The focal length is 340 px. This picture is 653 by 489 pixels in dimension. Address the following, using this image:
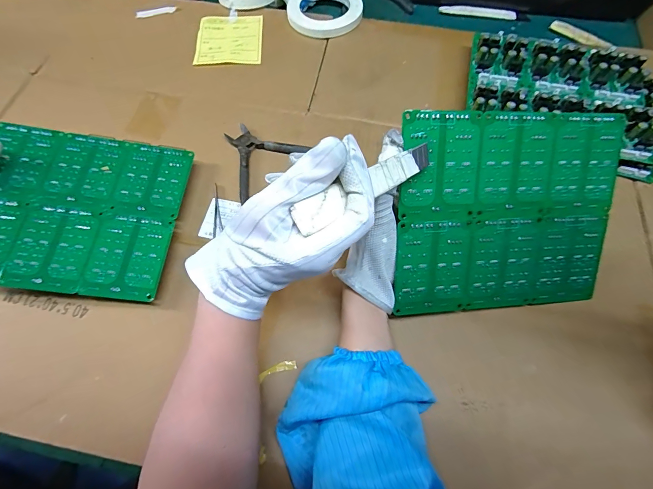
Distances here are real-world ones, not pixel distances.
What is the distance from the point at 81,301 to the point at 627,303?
1.800 ft

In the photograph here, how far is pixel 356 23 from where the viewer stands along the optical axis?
0.503 metres

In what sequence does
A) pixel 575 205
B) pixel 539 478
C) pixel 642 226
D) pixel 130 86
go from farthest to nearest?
pixel 130 86
pixel 642 226
pixel 575 205
pixel 539 478

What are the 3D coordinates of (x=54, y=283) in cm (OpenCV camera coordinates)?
(-25.8, 3.7, 31.9)

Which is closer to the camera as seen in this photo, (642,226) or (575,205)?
(575,205)

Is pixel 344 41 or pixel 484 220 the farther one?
pixel 344 41

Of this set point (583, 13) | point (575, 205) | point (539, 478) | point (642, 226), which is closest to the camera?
point (539, 478)

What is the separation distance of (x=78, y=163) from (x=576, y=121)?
49.1cm

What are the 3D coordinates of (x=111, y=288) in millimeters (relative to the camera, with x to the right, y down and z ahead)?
(-206, 42, 323)

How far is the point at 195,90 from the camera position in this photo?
1.502ft

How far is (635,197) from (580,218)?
0.453 feet

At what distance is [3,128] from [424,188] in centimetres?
44.6

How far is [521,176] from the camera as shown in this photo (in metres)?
0.295

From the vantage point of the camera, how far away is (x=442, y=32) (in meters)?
0.499

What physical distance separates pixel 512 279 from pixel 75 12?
726 millimetres

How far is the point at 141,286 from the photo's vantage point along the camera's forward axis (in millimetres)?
327

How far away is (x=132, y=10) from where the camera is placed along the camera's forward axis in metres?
0.526

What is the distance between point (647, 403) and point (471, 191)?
0.791ft

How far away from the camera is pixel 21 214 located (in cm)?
33.5

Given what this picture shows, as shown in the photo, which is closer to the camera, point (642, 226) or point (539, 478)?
point (539, 478)

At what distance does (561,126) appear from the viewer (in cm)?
29.0

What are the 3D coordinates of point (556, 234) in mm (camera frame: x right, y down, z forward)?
(214, -9, 314)

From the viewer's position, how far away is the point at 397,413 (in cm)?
25.6
